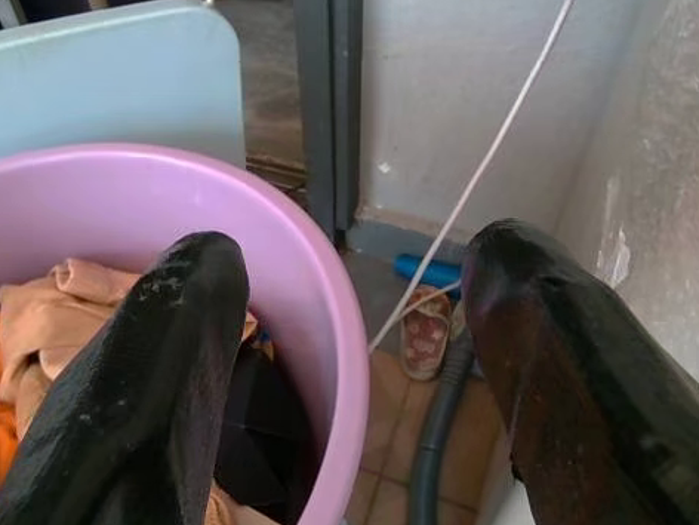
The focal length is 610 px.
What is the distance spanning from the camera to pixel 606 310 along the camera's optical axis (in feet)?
0.24

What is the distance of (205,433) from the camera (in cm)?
7.7

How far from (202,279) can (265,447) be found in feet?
0.96

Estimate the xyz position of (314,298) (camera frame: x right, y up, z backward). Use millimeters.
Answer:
(-20, -20, -330)

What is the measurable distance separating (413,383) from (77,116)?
64.8 cm

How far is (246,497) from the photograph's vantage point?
32.7cm

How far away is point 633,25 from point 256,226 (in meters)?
0.55

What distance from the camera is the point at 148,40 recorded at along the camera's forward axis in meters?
0.40

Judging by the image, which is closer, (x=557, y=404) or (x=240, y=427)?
(x=557, y=404)

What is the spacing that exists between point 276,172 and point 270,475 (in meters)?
0.82

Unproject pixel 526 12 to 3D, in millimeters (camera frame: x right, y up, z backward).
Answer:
(212, 300, -712)

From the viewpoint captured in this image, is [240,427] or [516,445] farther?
[240,427]

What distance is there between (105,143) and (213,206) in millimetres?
85

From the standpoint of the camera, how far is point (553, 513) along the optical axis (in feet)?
0.26

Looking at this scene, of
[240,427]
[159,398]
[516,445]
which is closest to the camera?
[159,398]

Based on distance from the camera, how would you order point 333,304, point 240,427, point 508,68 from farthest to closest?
1. point 508,68
2. point 240,427
3. point 333,304

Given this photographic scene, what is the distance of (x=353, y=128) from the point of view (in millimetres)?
883

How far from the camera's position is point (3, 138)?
0.39 metres

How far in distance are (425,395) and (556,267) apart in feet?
2.78

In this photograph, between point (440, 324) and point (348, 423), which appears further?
point (440, 324)

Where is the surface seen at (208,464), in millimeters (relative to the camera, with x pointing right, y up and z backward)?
(-19, -27, -81)

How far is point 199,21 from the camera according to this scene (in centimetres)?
40.4

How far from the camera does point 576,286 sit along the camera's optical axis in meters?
0.08
